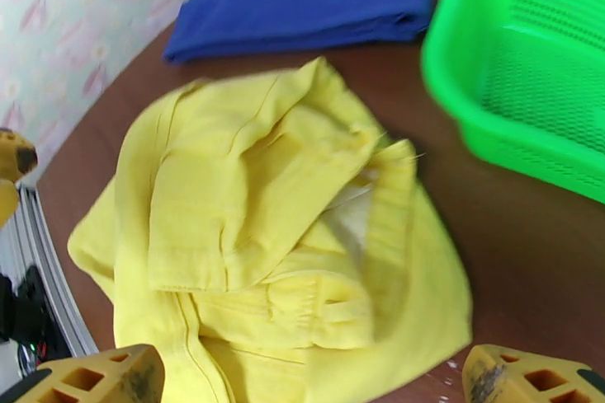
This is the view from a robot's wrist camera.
- wrist cam up-down from the gripper's centerline to the green basket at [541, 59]: 3 inches up
- end effector to the green basket axial: 11 inches
- L/R of the green basket w.r.t. gripper: right
